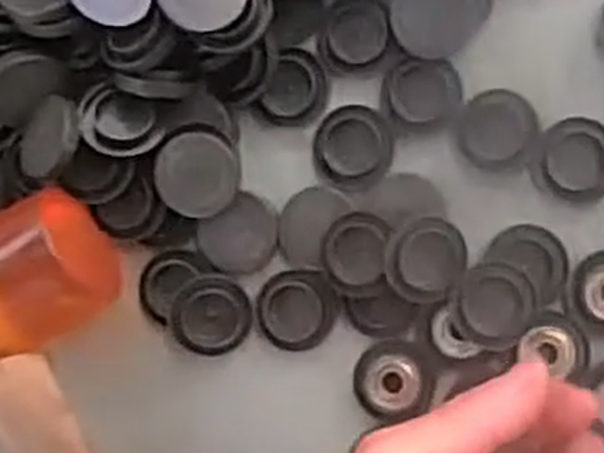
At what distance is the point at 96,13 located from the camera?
396mm

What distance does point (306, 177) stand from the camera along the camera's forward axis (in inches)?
16.33

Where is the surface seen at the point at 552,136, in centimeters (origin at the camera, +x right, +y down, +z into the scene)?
(9.6, -3.5, 38.1)

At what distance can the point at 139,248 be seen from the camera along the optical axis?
0.435 metres

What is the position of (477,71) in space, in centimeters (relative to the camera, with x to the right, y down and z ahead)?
(6.8, -6.0, 39.0)

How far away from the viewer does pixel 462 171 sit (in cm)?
39.8

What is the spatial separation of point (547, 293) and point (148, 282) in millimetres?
164

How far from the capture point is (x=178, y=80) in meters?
0.404

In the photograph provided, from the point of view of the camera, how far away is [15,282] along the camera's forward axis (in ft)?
1.294

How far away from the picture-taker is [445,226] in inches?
15.23

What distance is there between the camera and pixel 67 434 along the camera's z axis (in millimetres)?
411

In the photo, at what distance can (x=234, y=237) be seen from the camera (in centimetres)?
41.6

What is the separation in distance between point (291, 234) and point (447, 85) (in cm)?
8.7

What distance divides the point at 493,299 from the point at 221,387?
4.79 inches

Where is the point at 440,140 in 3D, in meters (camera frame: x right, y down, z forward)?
(0.055, -0.034, 0.401)

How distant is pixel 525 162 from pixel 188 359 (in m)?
0.162
